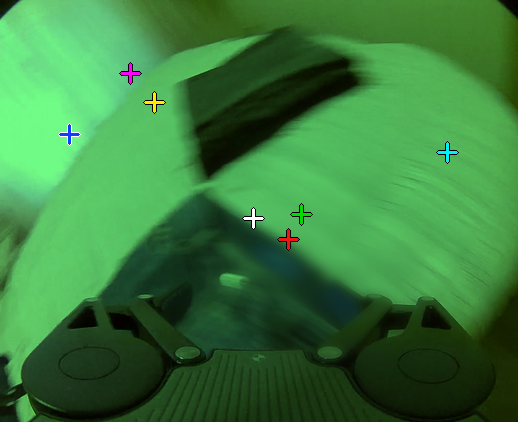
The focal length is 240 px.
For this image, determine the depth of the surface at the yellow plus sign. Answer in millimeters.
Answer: Approx. 775 mm.
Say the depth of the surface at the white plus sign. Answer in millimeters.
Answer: Approx. 296 mm.
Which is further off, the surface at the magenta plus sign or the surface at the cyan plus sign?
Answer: The surface at the magenta plus sign.
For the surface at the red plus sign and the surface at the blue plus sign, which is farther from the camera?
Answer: The surface at the blue plus sign.
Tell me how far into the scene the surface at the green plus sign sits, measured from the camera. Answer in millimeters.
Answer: Approx. 272 mm.
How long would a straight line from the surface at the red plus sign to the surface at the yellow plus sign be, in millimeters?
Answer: Approx. 814 mm.
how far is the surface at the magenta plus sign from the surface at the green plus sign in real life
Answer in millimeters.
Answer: Approx. 1661 mm.
